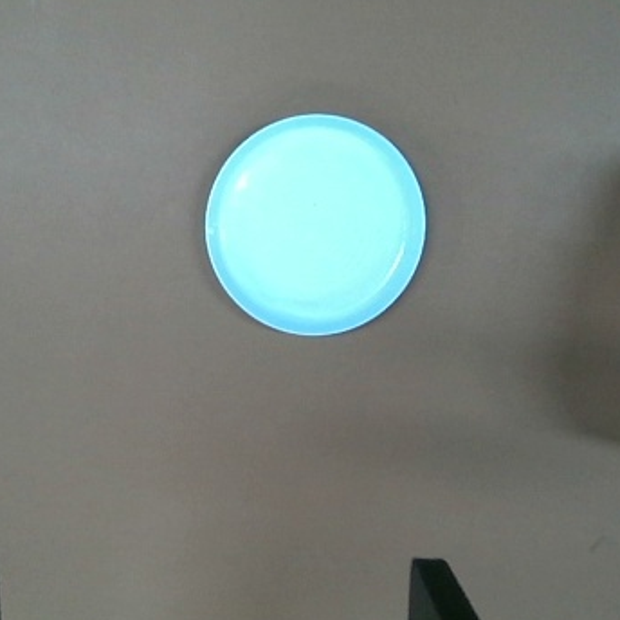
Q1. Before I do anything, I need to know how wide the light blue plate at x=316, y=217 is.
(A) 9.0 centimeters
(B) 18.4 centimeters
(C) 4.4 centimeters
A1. (B)

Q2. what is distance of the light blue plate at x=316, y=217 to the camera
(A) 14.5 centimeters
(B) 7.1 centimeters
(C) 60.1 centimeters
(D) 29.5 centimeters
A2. (C)

